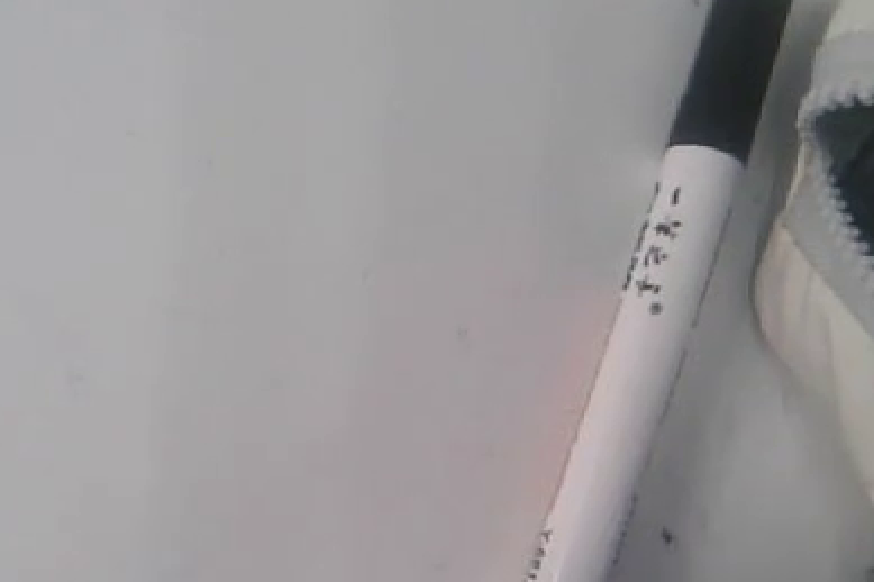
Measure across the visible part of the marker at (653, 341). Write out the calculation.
True span ≈ 1.2 cm
Opposite edges: (611, 328), (684, 352)
Apparent span = √((684 - 611)² + (352 - 328)²) = 77 px
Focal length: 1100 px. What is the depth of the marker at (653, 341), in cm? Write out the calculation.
Distance from the camera = focal length · true span / apparent span = 1100 · 1.2 / 77 = 17.1 cm
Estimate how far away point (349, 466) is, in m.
0.184
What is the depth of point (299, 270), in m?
0.180
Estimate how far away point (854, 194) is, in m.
0.185
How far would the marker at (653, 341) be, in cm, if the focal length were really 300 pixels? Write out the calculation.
Distance from the camera = focal length · true span / apparent span = 300 · 1.2 / 77 = 4.7 cm
